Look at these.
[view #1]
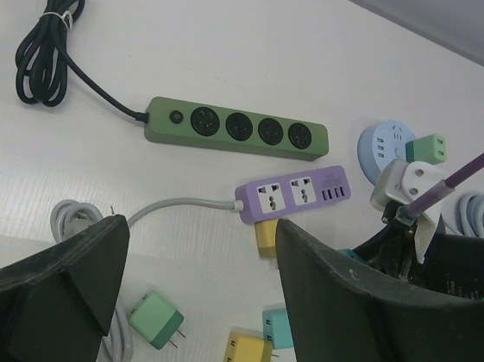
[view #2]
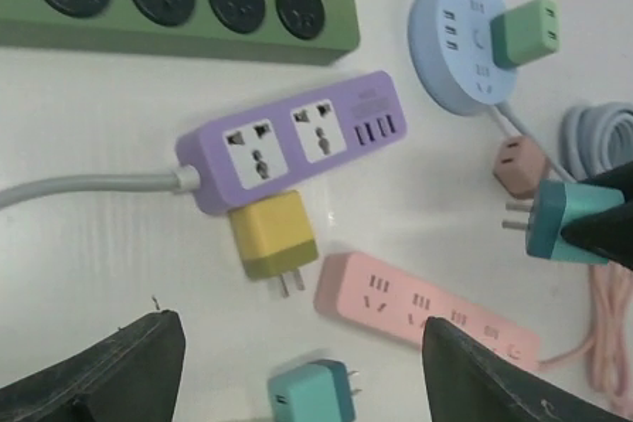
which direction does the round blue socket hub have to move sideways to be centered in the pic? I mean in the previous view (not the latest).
left
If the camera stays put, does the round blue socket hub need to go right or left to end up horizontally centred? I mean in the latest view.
left
